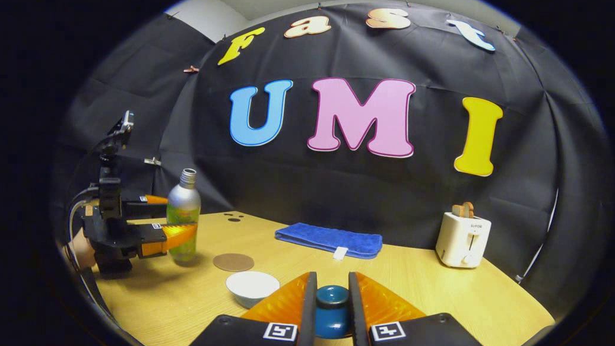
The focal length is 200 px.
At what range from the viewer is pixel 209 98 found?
1.02m

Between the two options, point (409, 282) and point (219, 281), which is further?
point (409, 282)

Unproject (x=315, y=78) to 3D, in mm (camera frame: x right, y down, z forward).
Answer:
(20, -450, 710)

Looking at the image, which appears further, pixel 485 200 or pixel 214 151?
pixel 214 151

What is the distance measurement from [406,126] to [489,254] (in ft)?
1.92

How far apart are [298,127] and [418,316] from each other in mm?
754

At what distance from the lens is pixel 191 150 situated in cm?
102.8

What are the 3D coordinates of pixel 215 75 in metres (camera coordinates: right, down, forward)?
(-0.650, -0.769, 1.032)

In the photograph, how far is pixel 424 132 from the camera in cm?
51.8

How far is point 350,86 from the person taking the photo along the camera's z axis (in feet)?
2.10

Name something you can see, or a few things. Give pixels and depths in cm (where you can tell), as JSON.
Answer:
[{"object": "water bottle", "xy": [183, 216]}, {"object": "toaster", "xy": [462, 238], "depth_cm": 33.9}, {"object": "teacup lid", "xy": [330, 311], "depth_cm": 8.7}, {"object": "towel", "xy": [328, 238], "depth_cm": 59.9}, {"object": "round brown coaster", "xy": [234, 263], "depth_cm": 38.4}, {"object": "table", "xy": [426, 288], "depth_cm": 27.5}]

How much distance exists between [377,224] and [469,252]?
35.4 centimetres

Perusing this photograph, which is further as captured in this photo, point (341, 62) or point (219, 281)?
point (341, 62)

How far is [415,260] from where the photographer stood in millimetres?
449

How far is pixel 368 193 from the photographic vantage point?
25.04 inches

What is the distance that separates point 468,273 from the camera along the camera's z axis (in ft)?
0.96

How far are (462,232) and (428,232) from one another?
0.22 m

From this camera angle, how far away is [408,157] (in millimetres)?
556
